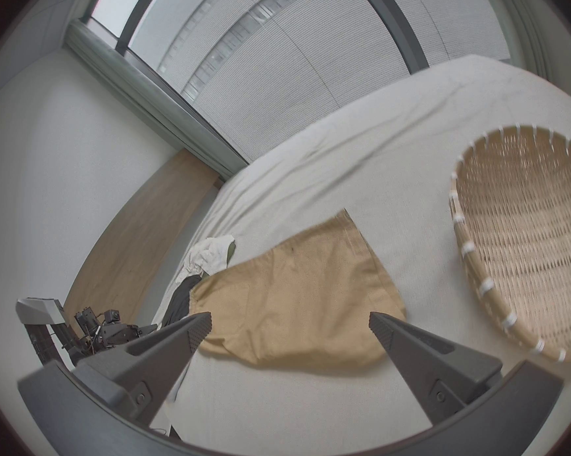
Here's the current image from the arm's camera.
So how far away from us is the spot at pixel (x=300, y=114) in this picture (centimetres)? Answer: 100.5 cm
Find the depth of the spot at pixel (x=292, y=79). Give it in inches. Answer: 33.4 in
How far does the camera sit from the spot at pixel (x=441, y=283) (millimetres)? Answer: 149 mm
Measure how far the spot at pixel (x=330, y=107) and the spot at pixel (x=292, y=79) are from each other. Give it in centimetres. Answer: 30.1 cm
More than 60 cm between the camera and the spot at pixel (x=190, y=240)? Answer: Yes
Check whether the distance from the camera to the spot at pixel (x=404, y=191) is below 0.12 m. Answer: No
